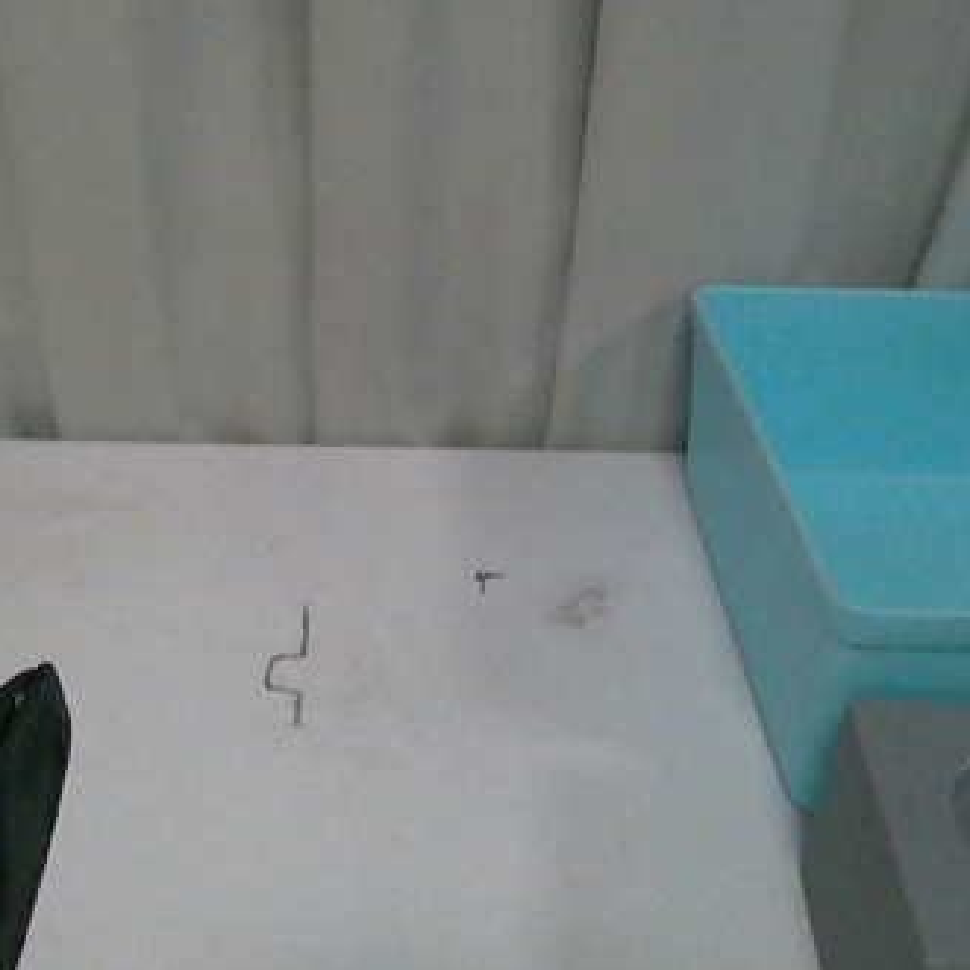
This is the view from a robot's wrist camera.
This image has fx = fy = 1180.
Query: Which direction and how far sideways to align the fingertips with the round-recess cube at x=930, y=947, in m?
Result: 0.114 meters right
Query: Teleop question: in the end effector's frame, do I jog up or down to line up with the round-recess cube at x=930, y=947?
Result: down
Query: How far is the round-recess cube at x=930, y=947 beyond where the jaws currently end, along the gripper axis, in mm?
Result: ~101 millimeters
